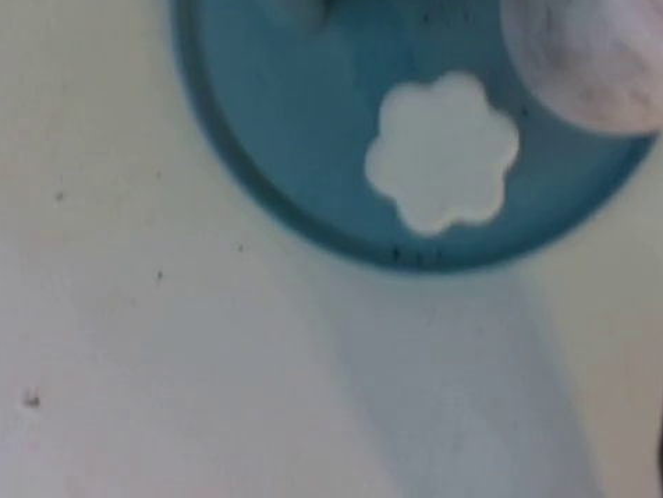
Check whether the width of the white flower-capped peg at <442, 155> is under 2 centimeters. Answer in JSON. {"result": false}
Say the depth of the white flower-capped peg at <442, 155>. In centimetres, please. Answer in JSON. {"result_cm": 19.3}
